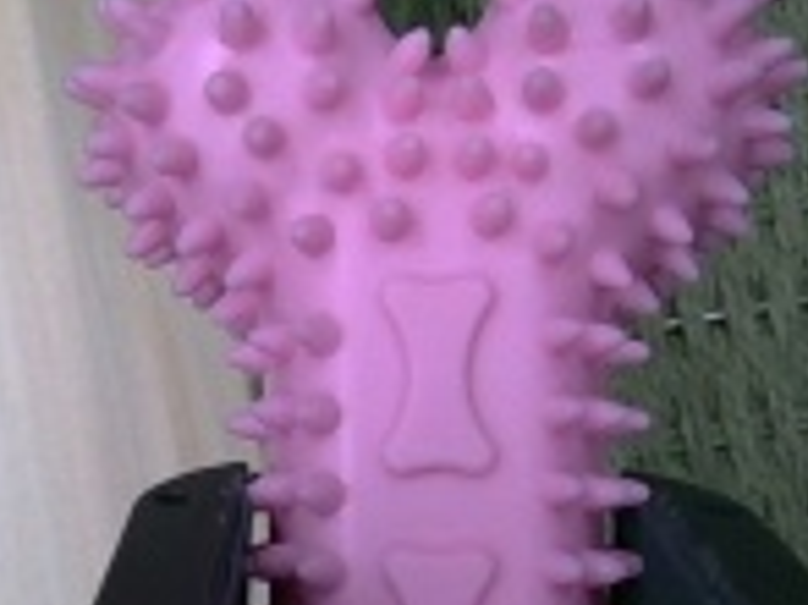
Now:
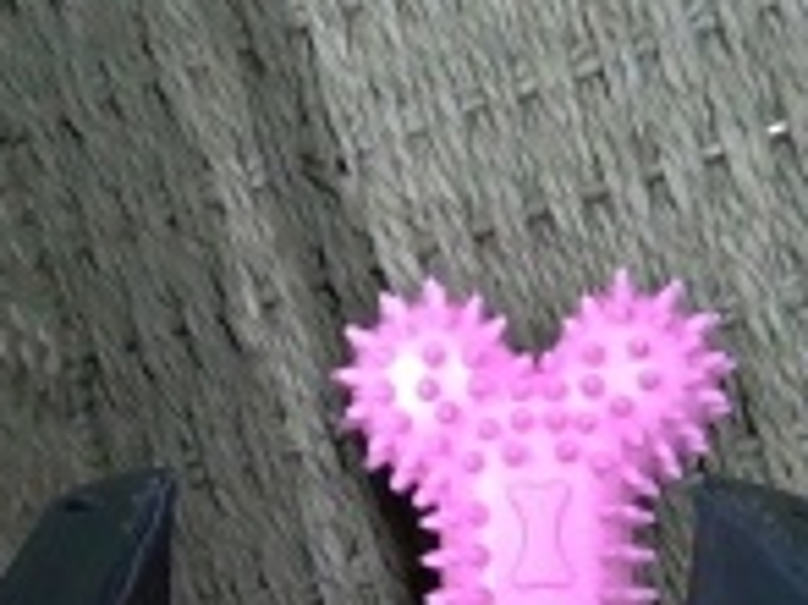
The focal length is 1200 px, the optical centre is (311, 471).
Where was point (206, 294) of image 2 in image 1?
hidden
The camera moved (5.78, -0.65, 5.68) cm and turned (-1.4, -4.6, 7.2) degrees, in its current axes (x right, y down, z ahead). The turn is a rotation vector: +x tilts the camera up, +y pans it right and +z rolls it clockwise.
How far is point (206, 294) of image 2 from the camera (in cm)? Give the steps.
Same point in image 1: hidden, so can't triangulate
Depth by eye ≈ 20.9 cm
